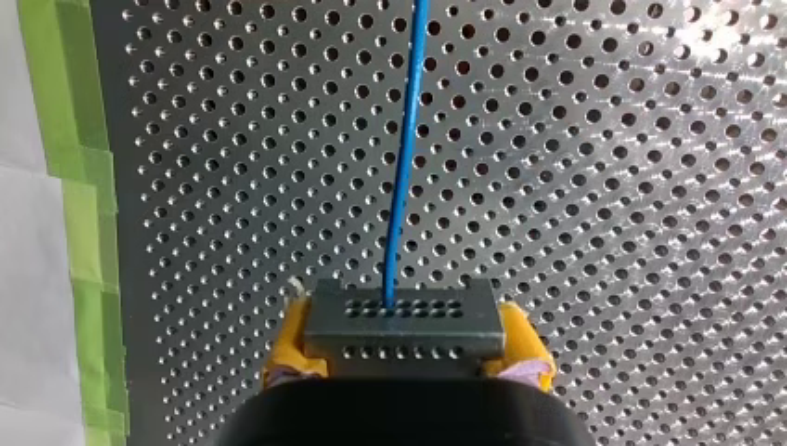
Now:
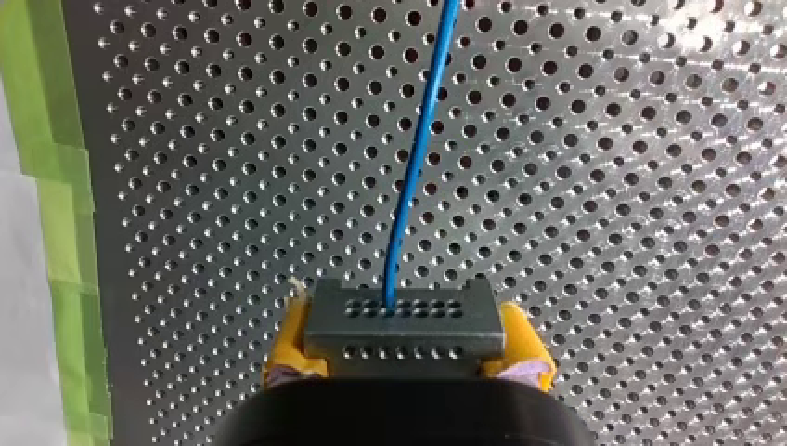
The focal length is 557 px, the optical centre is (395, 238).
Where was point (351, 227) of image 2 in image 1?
[368, 231]
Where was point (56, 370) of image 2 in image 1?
[75, 367]
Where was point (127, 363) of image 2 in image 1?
[145, 361]
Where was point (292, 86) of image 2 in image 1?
[313, 93]
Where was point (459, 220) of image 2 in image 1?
[474, 225]
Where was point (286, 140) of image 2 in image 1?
[306, 145]
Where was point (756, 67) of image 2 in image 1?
[770, 79]
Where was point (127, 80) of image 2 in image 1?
[152, 85]
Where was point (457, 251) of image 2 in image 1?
[472, 256]
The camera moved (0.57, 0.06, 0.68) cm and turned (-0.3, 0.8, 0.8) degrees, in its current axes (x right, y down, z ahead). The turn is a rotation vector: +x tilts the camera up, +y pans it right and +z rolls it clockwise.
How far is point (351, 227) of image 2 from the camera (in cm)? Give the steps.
In image 1: (368, 231)
Lens distortion: small
With the camera's turn undone = (368, 231) rotated by (0.3, -0.8, -0.8) degrees = (360, 229)
Shift in x = 360 - 351 = 9 px, too small to triangulate
Depth ≈ 37.8 cm
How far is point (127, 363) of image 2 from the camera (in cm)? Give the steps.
In image 1: (145, 361)
Lens distortion: small
With the camera's turn undone = (145, 361) rotated by (0.3, -0.8, -0.8) degrees = (138, 362)
Shift in x = 138 - 127 = 11 px
Pixels from centre = 138 - 395 = -257 px
Depth = (focal length * move right - pixels from centre * move ahead) / shift = (557 * 0.57 - (-257) * 0.68) / 11 = (317.49 - (-174.76)) / 11 = 492.25 / 11 = 44.8 cm
